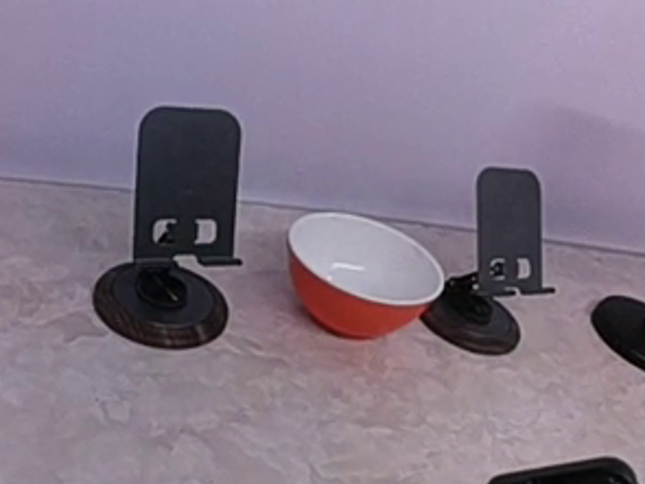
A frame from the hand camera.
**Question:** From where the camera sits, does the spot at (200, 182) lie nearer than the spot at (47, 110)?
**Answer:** Yes.

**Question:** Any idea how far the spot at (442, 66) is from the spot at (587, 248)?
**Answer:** 11.7 inches.

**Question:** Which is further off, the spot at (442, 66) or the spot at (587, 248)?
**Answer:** The spot at (587, 248).

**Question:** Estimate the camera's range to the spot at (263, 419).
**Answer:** 17.9 inches.

